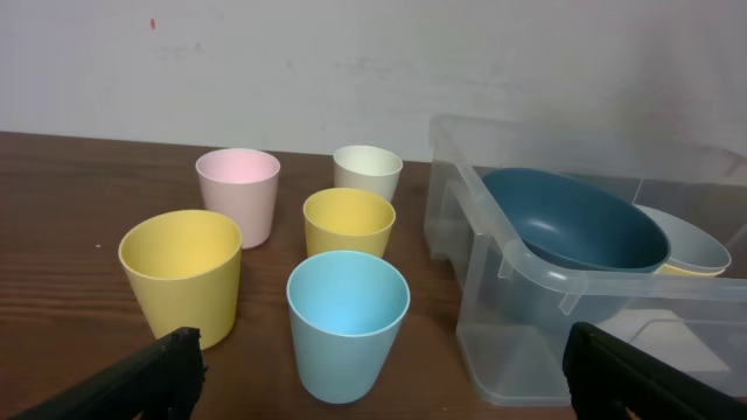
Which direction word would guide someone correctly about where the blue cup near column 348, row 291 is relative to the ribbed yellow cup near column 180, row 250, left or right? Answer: Right
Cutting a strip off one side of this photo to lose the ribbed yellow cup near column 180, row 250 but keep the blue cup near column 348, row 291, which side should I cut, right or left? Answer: Left
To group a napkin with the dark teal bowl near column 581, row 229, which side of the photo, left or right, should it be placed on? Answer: Right
